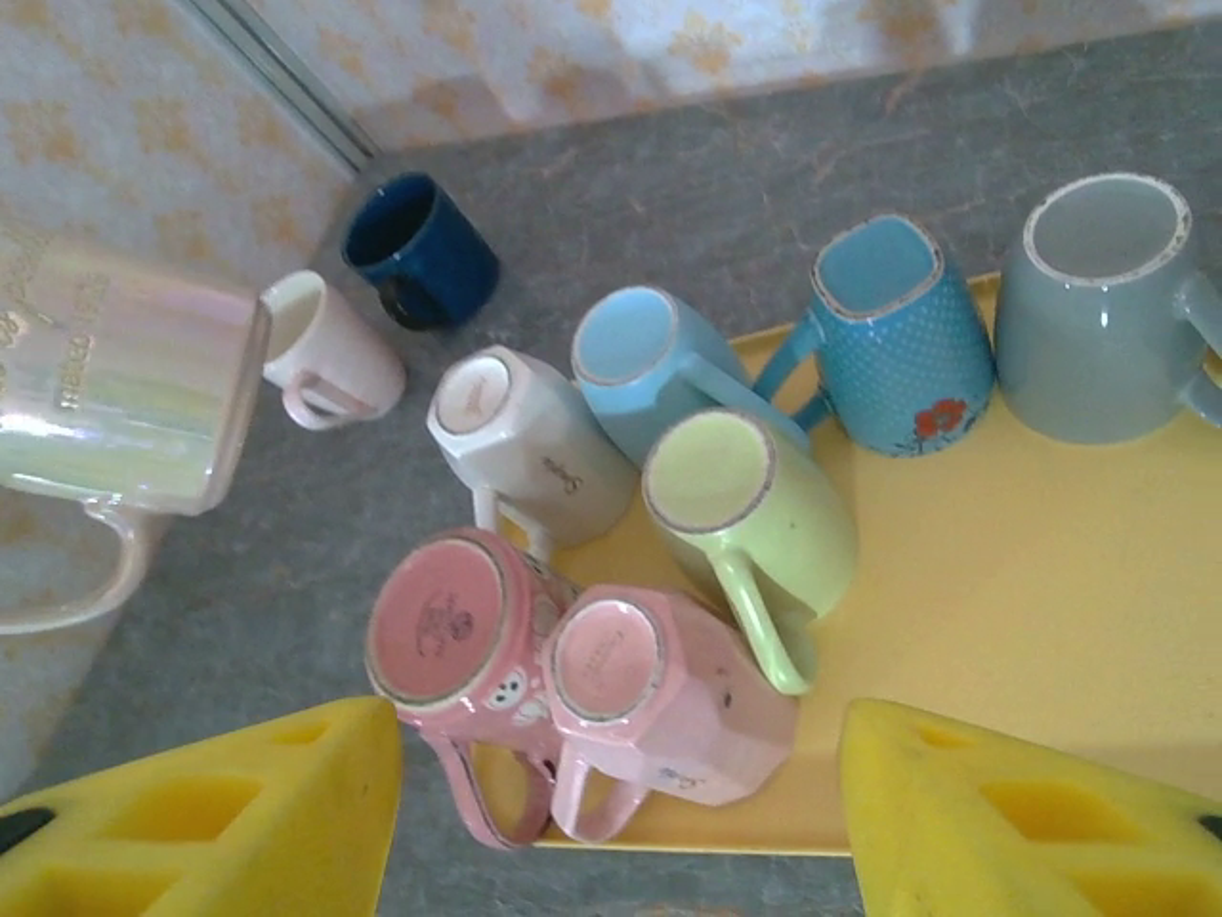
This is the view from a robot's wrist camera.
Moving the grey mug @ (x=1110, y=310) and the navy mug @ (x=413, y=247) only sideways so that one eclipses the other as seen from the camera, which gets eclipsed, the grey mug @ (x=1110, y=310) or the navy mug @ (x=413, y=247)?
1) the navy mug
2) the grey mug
1

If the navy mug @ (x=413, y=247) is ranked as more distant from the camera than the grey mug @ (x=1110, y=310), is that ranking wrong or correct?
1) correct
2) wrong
1

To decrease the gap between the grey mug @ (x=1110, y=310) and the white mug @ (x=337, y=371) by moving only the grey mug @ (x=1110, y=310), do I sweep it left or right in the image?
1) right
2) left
2

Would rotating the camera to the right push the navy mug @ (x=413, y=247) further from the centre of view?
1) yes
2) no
1

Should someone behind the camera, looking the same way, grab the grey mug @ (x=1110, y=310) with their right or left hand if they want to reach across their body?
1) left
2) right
1

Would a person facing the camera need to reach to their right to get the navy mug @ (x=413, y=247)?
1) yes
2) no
1

